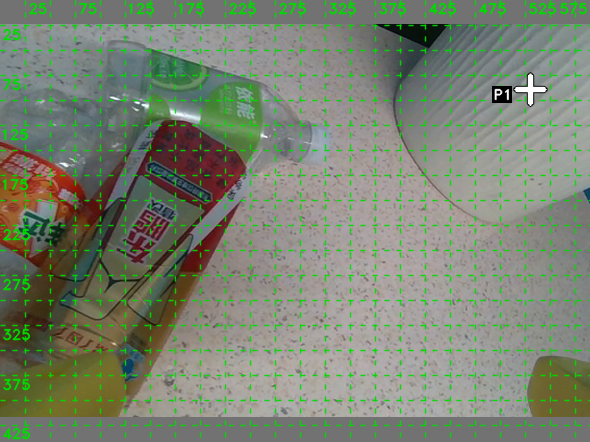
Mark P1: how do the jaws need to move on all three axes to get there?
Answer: Right: 0.168 m, then up: 0.020 m, then forward: 0.286 m
